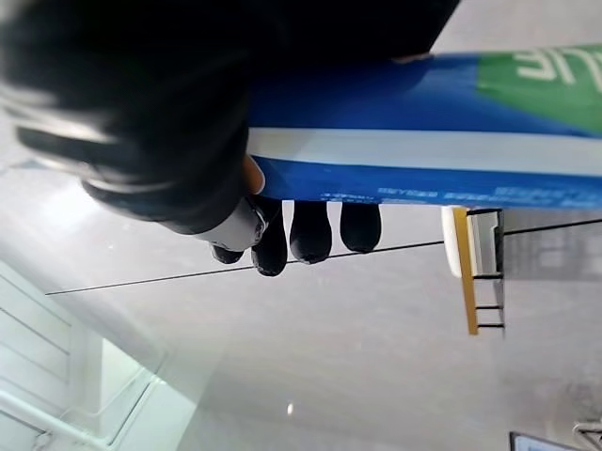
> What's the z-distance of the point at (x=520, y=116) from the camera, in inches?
2.6 in
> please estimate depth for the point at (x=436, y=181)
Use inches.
3.1 in
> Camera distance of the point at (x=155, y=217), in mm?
78 mm
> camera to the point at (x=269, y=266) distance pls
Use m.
0.123 m
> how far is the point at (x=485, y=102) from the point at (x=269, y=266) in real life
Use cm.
8.7 cm
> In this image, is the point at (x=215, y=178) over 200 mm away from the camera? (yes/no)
no
